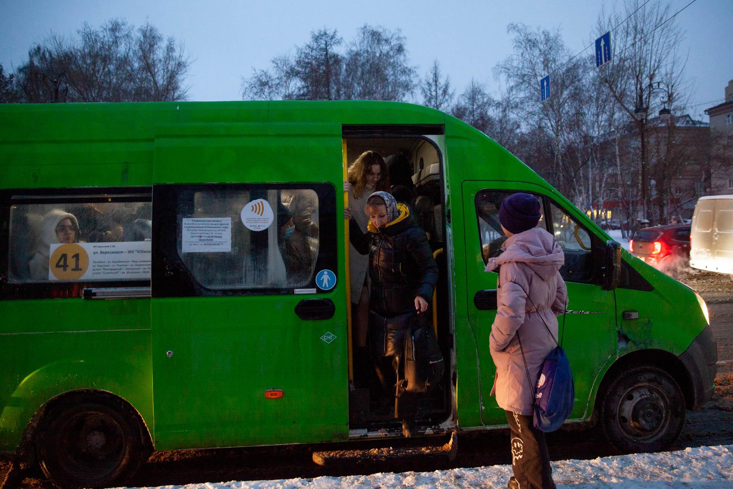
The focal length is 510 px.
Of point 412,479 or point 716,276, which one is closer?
point 412,479

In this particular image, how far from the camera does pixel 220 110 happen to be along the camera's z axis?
3795mm

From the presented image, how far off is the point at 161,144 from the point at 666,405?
4386 mm

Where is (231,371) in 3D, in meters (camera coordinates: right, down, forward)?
(-0.97, 0.91, 3.63)

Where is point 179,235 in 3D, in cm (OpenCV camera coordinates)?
(-136, -7, 366)

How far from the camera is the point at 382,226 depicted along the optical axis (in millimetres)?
3859

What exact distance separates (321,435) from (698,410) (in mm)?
3498

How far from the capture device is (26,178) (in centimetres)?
362

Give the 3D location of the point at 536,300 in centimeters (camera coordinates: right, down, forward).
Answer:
(93, 31, 277)

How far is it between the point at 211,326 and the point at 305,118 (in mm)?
1684

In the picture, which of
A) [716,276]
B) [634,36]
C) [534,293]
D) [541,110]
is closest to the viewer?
[534,293]

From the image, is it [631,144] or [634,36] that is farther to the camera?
[631,144]

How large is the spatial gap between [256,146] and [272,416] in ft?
6.49

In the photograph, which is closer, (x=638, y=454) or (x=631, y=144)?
(x=638, y=454)

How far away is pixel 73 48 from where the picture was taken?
2564 centimetres

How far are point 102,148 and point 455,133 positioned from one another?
2.64m

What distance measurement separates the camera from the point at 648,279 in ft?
13.4

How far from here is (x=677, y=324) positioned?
159 inches

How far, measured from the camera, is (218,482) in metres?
3.34

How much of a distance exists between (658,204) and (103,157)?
24967 mm

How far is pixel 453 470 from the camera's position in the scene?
3.28 m

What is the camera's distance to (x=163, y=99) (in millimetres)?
25469

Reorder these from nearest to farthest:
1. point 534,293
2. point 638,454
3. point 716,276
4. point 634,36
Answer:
point 534,293 < point 638,454 < point 716,276 < point 634,36
